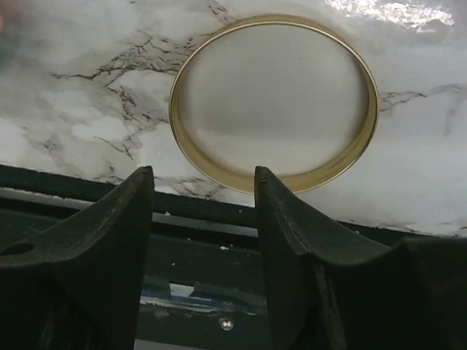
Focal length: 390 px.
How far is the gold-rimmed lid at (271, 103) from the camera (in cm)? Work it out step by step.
True size: about 8.8 cm
Edge pixels: (169, 103), (378, 103)
Size in the image = 378 - 169 = 209 px
Distance = focal length * true size / size in the image = 390 * 8.8 / 209 = 16.4 cm
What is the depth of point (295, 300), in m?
0.08
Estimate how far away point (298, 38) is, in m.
0.15
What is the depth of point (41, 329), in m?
0.06
